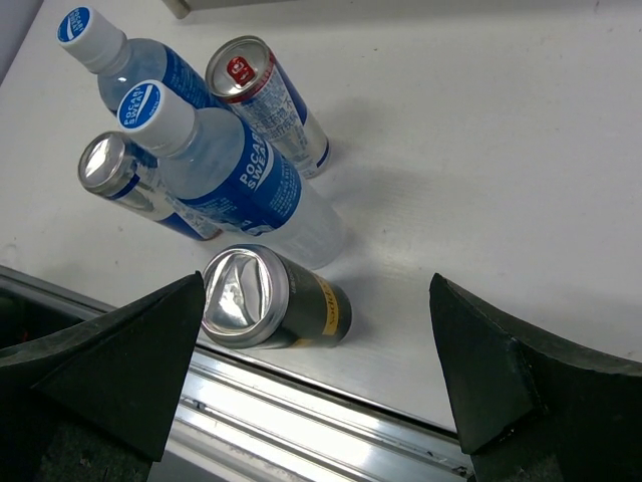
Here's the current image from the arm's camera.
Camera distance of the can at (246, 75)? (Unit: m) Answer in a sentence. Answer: The can at (246, 75) appears at a camera distance of 0.272 m.
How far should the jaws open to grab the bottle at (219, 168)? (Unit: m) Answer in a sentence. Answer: The true width of the bottle at (219, 168) is 0.055 m.
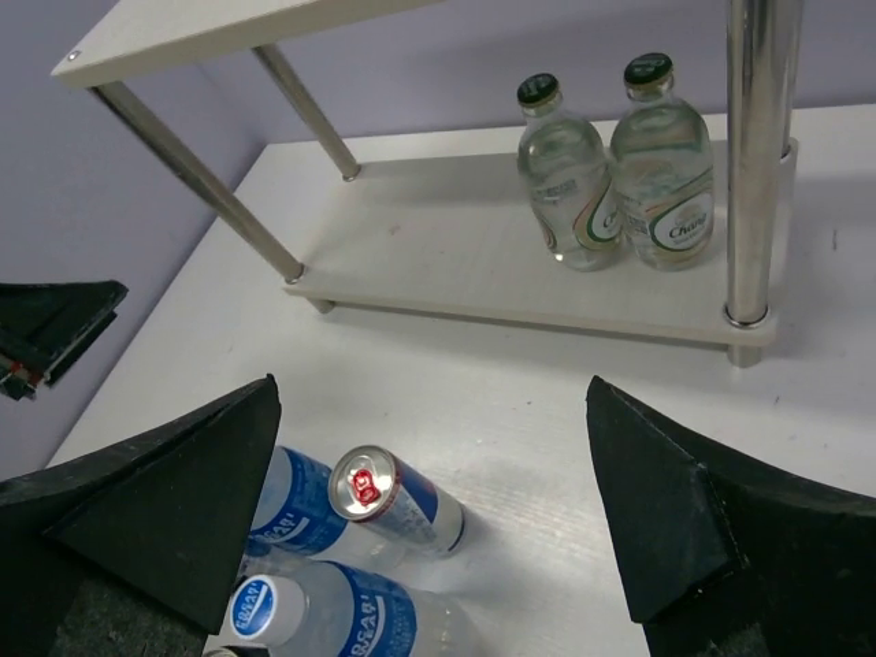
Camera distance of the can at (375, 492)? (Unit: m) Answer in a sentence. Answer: The can at (375, 492) appears at a camera distance of 0.352 m.
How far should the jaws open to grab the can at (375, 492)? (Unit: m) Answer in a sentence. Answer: The true width of the can at (375, 492) is 0.048 m.
